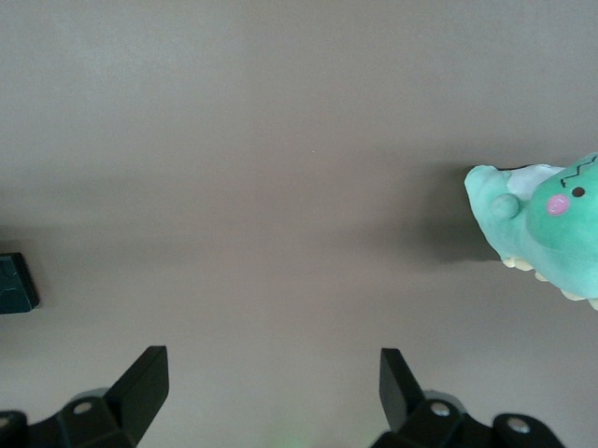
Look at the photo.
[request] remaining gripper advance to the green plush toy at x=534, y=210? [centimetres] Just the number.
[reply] 16.0
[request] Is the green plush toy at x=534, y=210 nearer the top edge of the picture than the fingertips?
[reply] yes
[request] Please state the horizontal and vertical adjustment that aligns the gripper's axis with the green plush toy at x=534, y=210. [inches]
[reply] right 8.7; up 2.2
